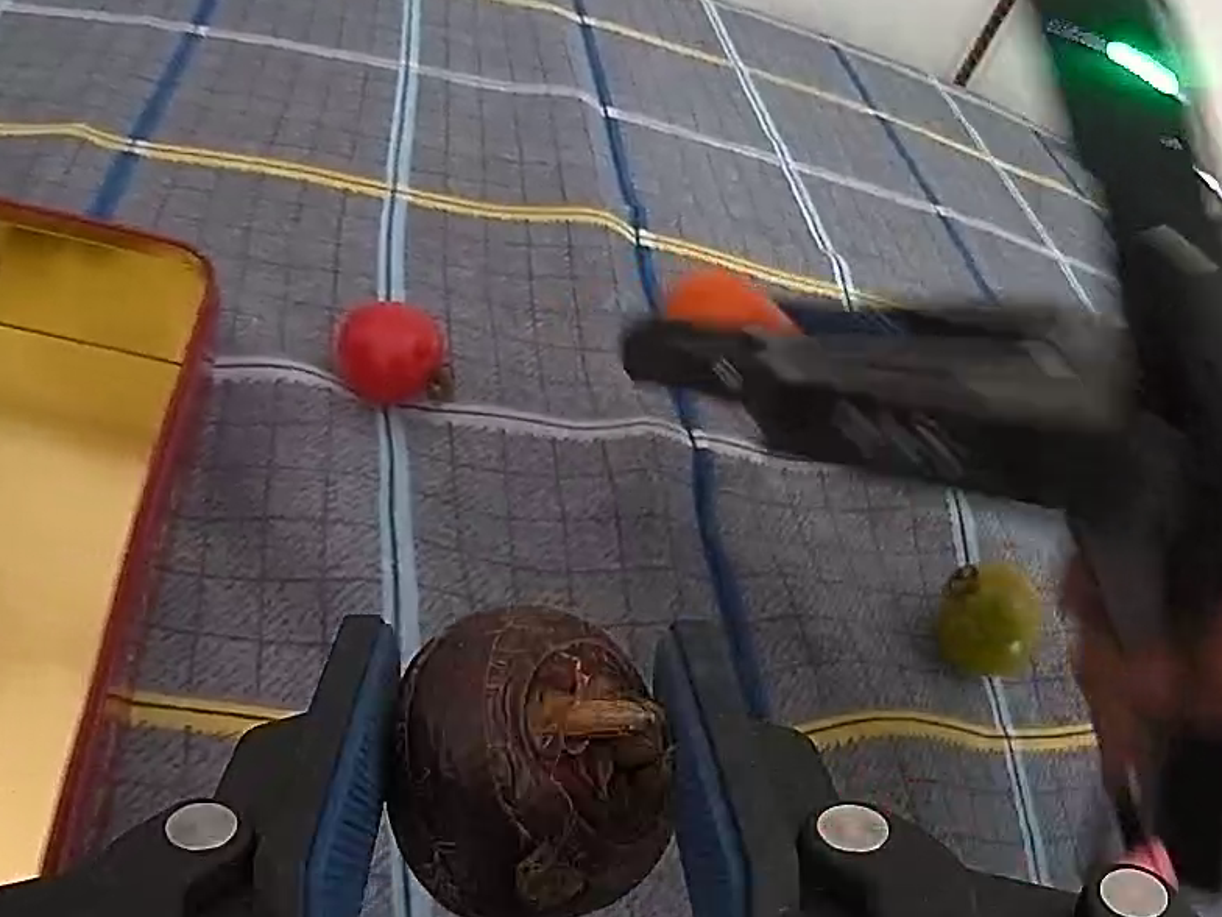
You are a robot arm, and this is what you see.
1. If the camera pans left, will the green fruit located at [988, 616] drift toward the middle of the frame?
no
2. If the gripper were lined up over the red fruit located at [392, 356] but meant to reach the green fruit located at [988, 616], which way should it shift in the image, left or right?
right
